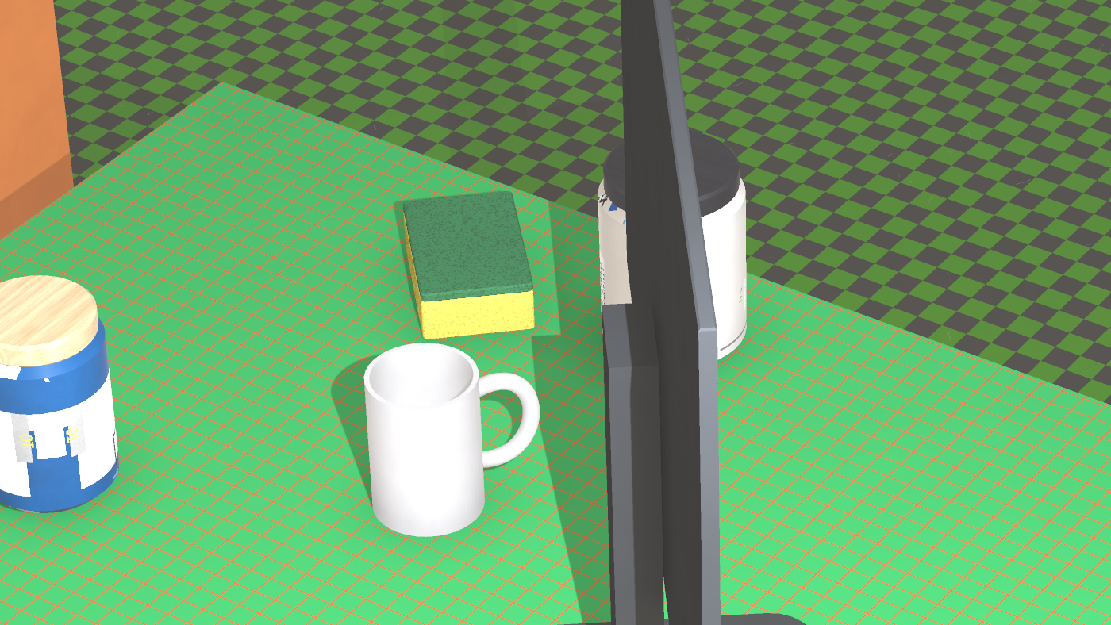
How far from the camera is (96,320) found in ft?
8.28

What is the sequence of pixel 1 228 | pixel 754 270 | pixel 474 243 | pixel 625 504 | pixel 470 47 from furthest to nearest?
1. pixel 470 47
2. pixel 754 270
3. pixel 1 228
4. pixel 474 243
5. pixel 625 504

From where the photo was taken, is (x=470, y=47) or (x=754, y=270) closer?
(x=754, y=270)

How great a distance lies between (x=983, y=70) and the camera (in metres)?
4.34

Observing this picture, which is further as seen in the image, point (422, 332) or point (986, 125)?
point (986, 125)

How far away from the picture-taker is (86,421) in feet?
8.32

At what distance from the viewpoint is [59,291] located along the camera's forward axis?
8.331ft

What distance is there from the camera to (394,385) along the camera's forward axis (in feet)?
8.35

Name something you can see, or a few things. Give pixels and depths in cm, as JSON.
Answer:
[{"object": "sponge", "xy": [468, 265], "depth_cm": 270.0}, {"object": "jar", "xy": [53, 396], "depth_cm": 251.3}]

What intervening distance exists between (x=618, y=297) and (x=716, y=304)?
59 mm

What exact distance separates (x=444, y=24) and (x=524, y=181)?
303 millimetres

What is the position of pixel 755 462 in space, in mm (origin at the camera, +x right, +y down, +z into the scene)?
(117, 87, 2585)

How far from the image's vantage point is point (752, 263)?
407.5cm

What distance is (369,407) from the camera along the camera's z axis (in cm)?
250.7

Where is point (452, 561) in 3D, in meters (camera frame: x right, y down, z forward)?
(-0.058, 0.142, 2.517)

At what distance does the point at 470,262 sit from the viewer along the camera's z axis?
2.70 m

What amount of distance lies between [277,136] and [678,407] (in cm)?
88.4

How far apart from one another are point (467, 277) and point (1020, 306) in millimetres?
1400
